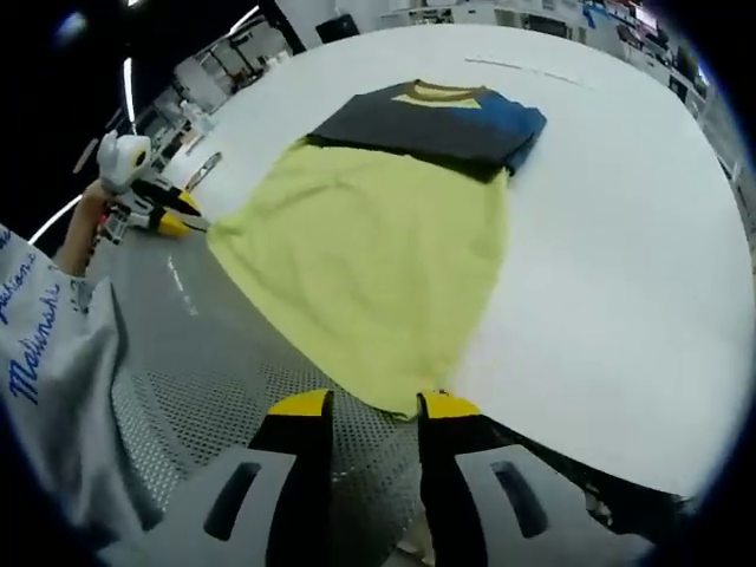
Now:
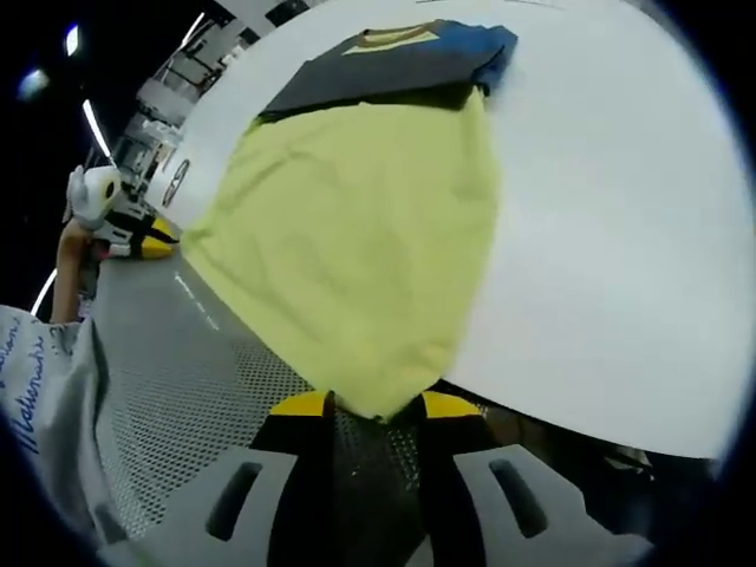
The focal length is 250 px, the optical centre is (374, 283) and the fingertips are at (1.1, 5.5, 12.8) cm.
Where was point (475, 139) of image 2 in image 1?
[495, 212]
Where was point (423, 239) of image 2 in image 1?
[442, 282]
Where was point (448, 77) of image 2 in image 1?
[483, 155]
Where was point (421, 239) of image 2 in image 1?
[440, 281]
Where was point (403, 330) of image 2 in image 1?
[417, 348]
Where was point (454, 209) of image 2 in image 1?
[469, 262]
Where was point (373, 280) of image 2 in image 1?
[396, 306]
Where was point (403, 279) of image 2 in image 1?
[421, 309]
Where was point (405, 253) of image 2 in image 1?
[426, 290]
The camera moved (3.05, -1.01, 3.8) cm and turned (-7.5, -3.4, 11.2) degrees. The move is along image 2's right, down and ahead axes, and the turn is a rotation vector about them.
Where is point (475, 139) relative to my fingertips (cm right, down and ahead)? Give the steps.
Match in image 1: (495, 212)
Lens distortion: too large to triangulate
Depth ~ 13.7 cm
Right of the camera ~ 6.7 cm
Down from the camera ~ -9.6 cm
From the fingertips = (right, down, depth) - fingertips = (6.7, -9.6, 13.7) - (1.1, 5.5, 12.8) = (5.6, -15.1, 0.9) cm
Between the fingers? no
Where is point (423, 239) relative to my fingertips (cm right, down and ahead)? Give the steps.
Match in image 1: (442, 282)
Lens distortion: small
Without the rotation = (442, 282) rotated by (7.5, 3.4, -11.2) degrees = (454, 234)
Shift in x = 454 - 423 = 31 px
Pixels from centre = 454 - 374 = 80 px
Depth = (focal length * move right - pixels from centre * move ahead) / shift = (250 * 3.05 - 80 * 3.8) / 31 = (762.5 - 304) / 31 = 458.5 / 31 = 14.8 cm
Right of the camera = (x - centre x) * depth / focal length = (423 - 374) * 14.8 / 250 = 2.9 cm
Down from the camera = (y - centre y) * depth / focal length = (239 - 283) * 14.8 / 250 = -2.6 cm
From the fingertips = (right, down, depth) - fingertips = (2.9, -2.6, 14.8) - (1.1, 5.5, 12.8) = (1.8, -8.1, 2.0) cm
Between the fingers? no
